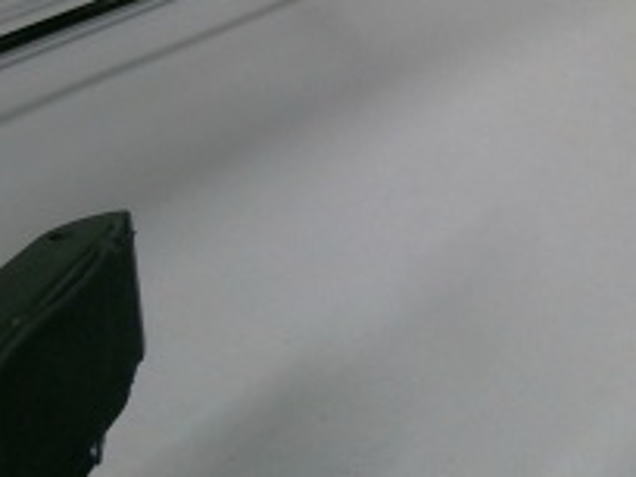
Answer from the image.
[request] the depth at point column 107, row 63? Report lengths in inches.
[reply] It's roughly 7.8 in from the lens.
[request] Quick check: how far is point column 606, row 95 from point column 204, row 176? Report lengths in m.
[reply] Just about 0.123 m.
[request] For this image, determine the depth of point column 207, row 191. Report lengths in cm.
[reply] Depth: 17.4 cm.
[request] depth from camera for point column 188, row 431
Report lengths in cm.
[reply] About 14.0 cm.
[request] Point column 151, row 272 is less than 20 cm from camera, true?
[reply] yes
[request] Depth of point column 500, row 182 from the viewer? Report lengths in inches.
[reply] Looks like 7.1 in.
